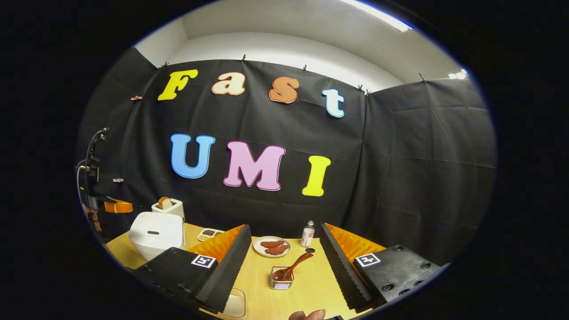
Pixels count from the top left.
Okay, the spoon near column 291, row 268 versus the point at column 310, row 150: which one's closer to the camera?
the spoon near column 291, row 268
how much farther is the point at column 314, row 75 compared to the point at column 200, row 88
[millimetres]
272 mm
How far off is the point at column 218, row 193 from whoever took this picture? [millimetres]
810 mm
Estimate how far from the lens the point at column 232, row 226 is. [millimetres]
826 mm
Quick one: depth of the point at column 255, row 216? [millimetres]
851 mm
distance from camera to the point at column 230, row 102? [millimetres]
813 mm
